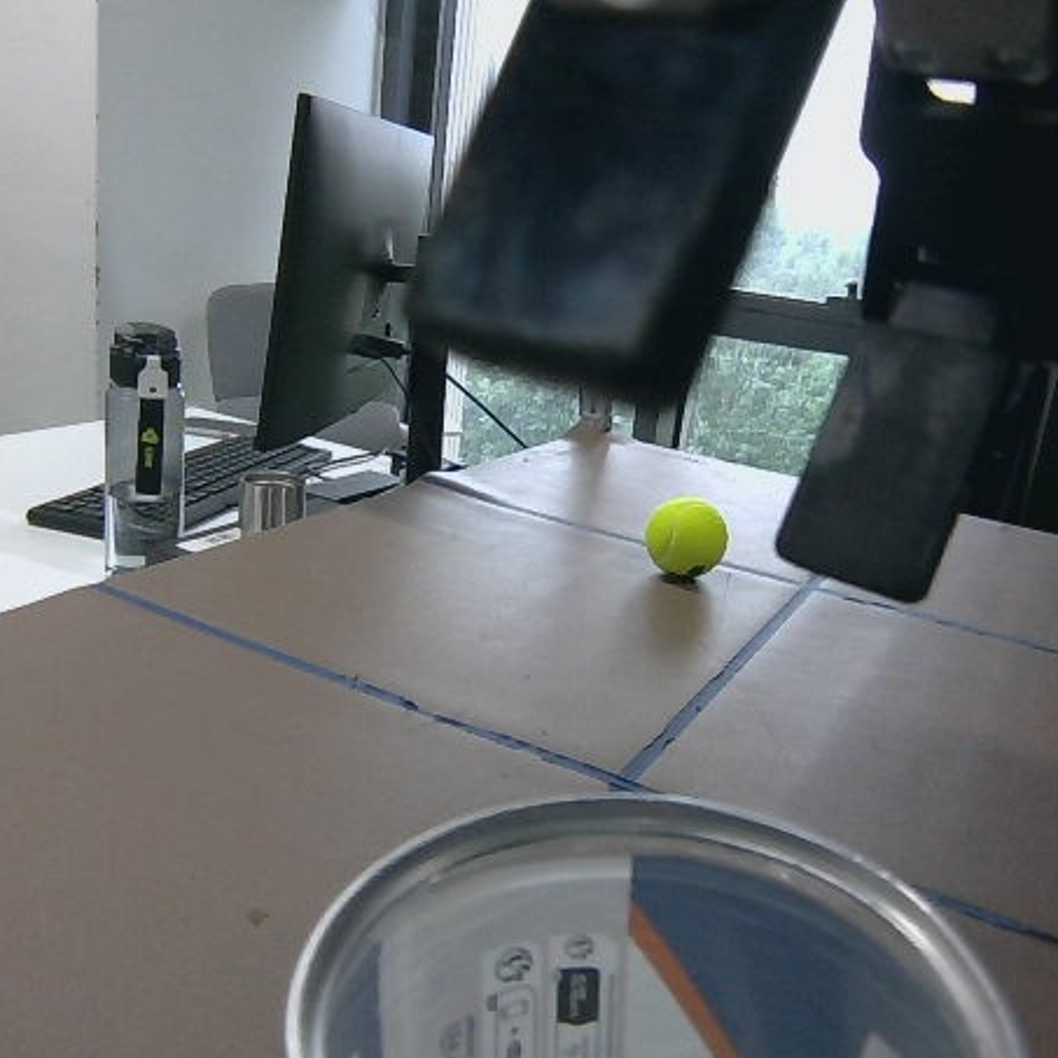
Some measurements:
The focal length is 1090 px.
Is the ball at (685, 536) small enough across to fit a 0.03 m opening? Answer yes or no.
No.
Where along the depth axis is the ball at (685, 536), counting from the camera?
34.6 in.
